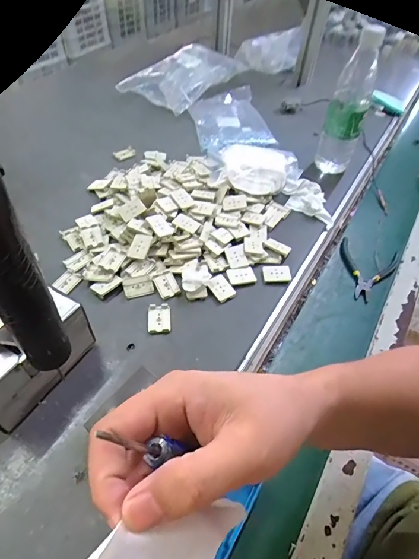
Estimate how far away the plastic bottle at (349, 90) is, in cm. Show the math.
Edge pixels: (376, 24), (326, 174)
True span parallel to the image plane ≈ 26.8 cm
Apparent span = √((376 - 326)² + (174 - 24)²) = 158 px
Focal length ≈ 360 px
Distance = focal length × true span / apparent span = 360 × 26.8 / 158 = 61.1 cm
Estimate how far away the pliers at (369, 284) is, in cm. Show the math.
Edge pixels: (339, 247), (398, 265)
True span parallel to the image plane ≈ 9.8 cm
Apparent span = √((398 - 339)² + (265 - 247)²) = 62 px
Distance = focal length × true span / apparent span = 360 × 9.8 / 62 = 56.9 cm
